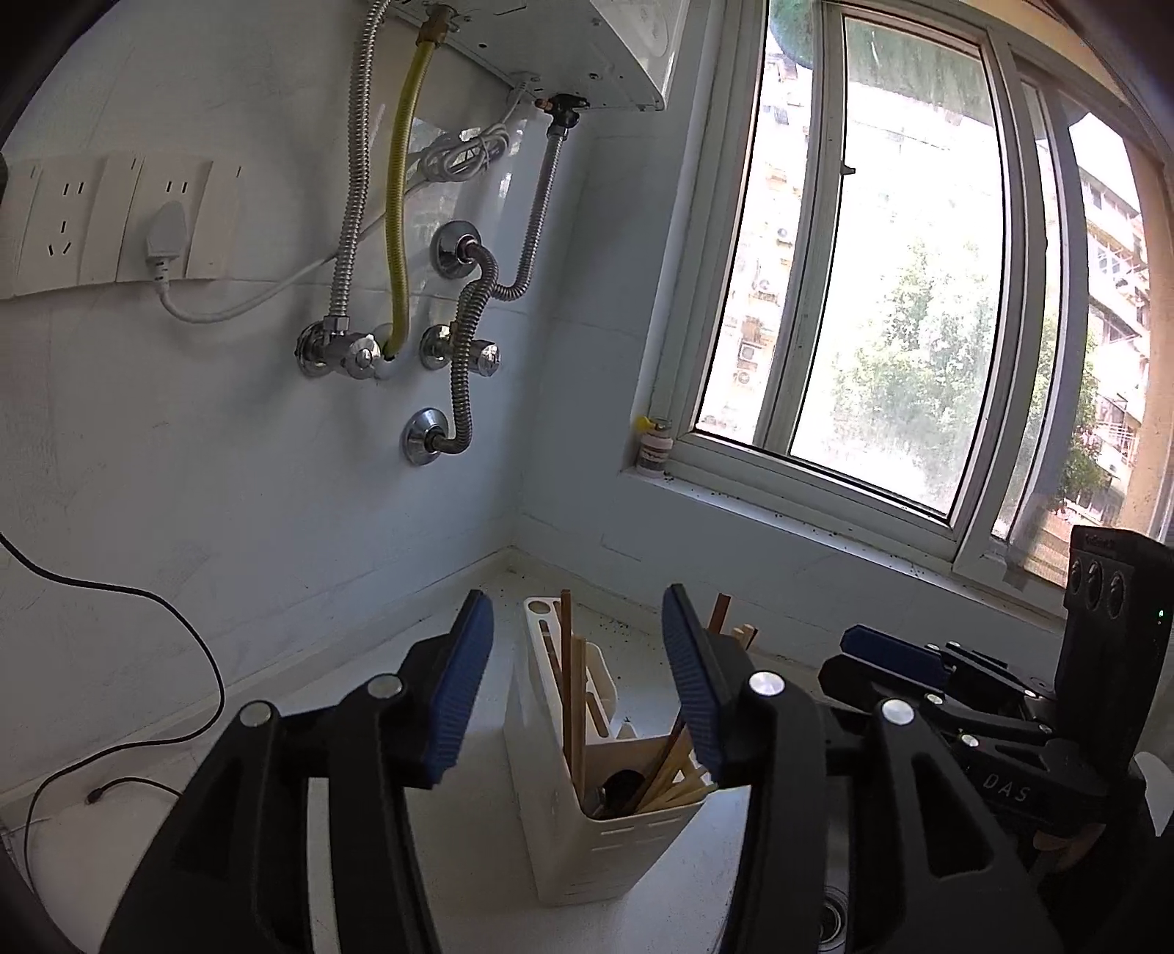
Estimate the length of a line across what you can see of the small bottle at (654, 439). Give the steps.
True size ≈ 8.2 cm
Edge pixels: (654, 475), (655, 418)
Apparent size = √((655 - 654)² + (475 - 418)²) = 57 px
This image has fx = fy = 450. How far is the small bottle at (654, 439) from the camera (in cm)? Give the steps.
Distance from the camera = focal length × true size / apparent size = 450 × 8.2 / 57 = 64.7 cm
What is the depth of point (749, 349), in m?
0.601
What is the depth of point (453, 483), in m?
0.554
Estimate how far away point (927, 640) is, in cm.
45.5
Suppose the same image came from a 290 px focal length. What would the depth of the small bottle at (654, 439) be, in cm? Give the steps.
Distance from the camera = focal length × true size / apparent size = 290 × 8.2 / 57 = 41.7 cm
